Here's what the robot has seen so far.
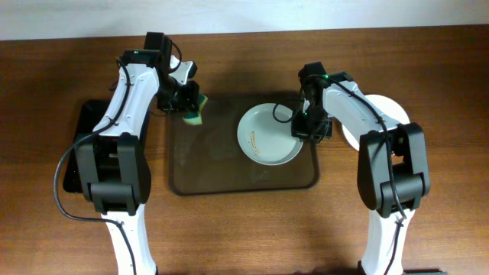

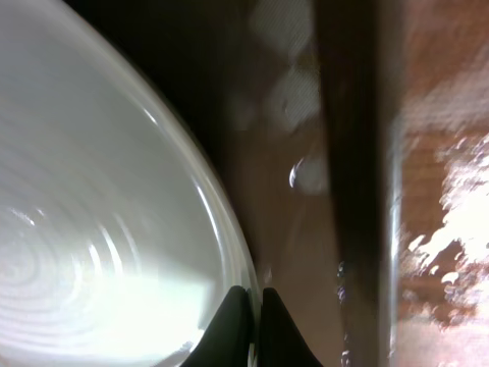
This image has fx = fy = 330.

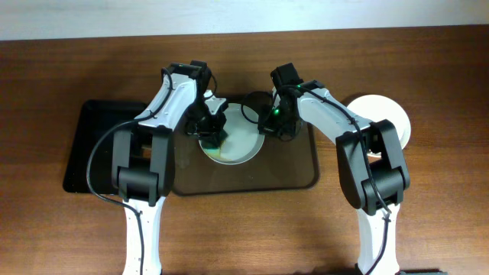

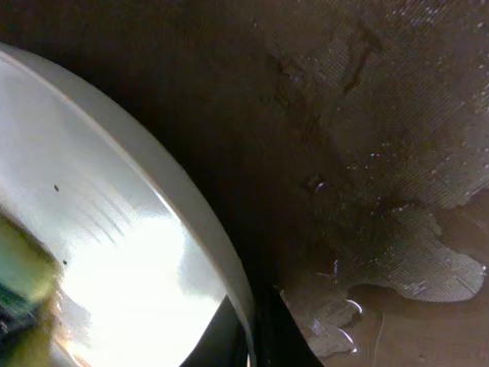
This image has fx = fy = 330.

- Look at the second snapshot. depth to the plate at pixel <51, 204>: 10.6 centimetres
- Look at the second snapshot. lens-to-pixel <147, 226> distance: 10.5 centimetres
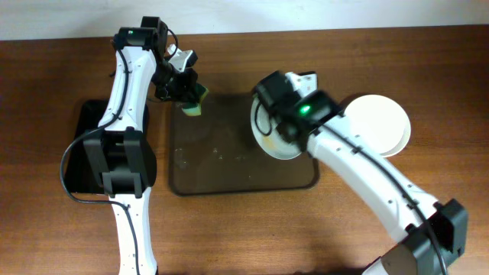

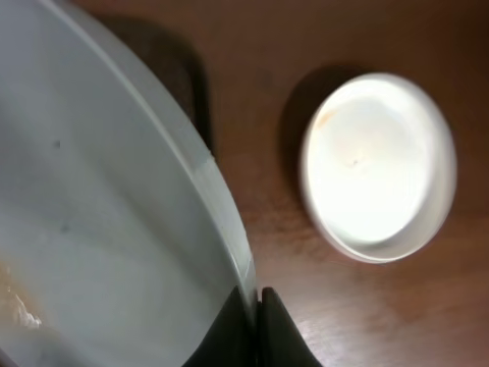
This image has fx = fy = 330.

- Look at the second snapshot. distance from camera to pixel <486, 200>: 8.5 centimetres
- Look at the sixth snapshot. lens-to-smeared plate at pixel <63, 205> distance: 13.0 centimetres
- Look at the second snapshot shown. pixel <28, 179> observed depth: 10.3 centimetres
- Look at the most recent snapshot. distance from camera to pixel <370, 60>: 36.8 centimetres
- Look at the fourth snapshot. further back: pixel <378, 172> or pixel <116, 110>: pixel <116, 110>
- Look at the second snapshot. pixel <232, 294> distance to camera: 8.6 centimetres
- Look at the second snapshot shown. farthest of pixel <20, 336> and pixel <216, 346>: pixel <20, 336>
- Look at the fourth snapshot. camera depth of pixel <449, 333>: 7.7 centimetres
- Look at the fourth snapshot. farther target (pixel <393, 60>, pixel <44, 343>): pixel <44, 343>
